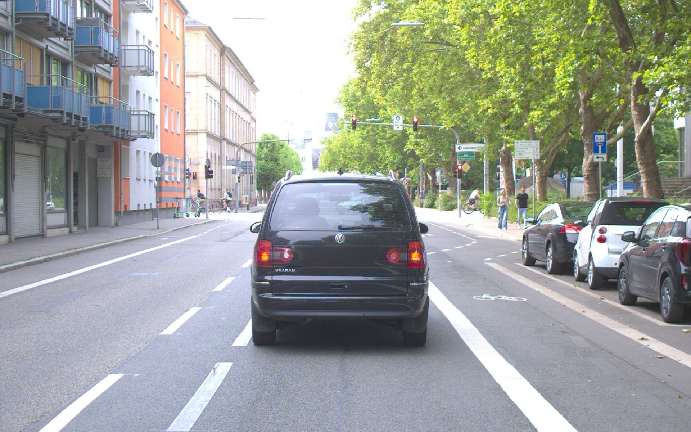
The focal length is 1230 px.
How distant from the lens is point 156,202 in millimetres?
58916

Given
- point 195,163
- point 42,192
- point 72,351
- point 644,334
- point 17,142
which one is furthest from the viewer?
point 195,163

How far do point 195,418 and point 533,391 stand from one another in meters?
2.86

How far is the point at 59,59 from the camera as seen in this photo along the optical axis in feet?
132

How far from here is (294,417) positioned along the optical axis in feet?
27.9

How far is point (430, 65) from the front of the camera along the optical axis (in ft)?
228

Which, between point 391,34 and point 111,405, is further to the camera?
point 391,34

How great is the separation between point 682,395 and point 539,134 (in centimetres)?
4572

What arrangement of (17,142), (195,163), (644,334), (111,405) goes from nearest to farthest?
(111,405) → (644,334) → (17,142) → (195,163)

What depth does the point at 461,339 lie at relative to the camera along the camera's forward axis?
13.1 meters

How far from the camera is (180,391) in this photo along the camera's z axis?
31.6ft

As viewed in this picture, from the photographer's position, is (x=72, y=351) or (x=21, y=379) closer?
(x=21, y=379)

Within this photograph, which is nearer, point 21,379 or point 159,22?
point 21,379

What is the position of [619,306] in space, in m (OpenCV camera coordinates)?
(3.95, 1.35, 17.66)

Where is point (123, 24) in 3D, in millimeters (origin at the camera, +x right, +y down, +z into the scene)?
(-9183, -7766, 51447)

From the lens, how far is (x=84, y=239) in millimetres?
38148

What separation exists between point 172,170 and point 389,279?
52.6 meters

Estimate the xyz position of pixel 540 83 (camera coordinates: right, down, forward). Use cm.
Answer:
(854, -553, 5356)

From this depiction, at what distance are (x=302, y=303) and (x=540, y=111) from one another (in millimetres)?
43522

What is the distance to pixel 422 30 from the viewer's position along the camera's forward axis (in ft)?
182

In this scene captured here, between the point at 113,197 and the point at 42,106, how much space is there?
1584 centimetres

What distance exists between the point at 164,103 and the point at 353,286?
169 feet

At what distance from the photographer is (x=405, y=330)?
39.8 feet
